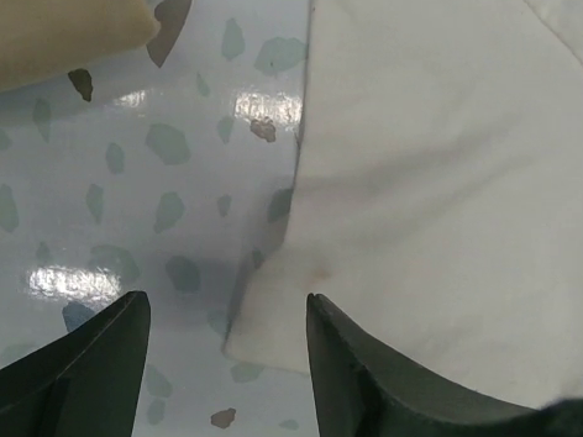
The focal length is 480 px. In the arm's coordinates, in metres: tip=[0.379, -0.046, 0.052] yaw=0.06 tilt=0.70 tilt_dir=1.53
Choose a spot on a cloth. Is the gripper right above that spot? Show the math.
Cloth: at (465, 217)
Spot straight below the gripper: (220, 269)
Offset right in the picture ≈ 0.099 m
Offset up in the picture ≈ 0.020 m
Picture right, in the arm's axes = (cos(yaw), sin(yaw)) = (cos(0.06), sin(0.06)) = (0.998, 0.060)
Picture up, in the arm's axes = (-sin(yaw), cos(yaw)) = (-0.060, 0.998)
Move = offset right * picture right + offset up * picture up = 0.099 * (0.998, 0.060) + 0.020 * (-0.060, 0.998) = (0.098, 0.026) m
Target = tip + move = (0.379, -0.046) + (0.098, 0.026) = (0.477, -0.020) m
Distance to move = sqrt(0.098^2 + 0.026^2) = 0.101 m
Lined up (within 0.02 m)? 0.101 >= 0.02, so no
